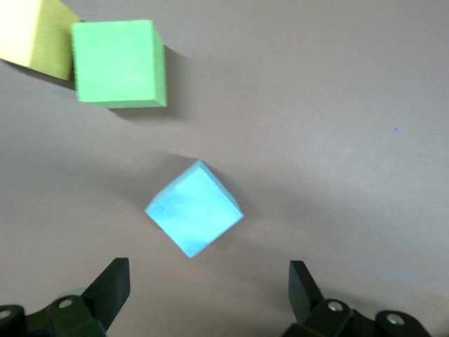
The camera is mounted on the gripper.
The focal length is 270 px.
<question>Counting pixel rows from the top of the image, which of the green block at (x=119, y=55) or the sky-blue block at (x=193, y=210) has the lower row index?</question>
<answer>the green block</answer>
<question>Using column numbers that increase to the right, is the column of the green block at (x=119, y=55) the bigger number compared with the sky-blue block at (x=193, y=210)?</question>
<answer>no</answer>
<question>Would cropping away the left half of the photo leave the green block at (x=119, y=55) in it?</question>
<answer>no</answer>
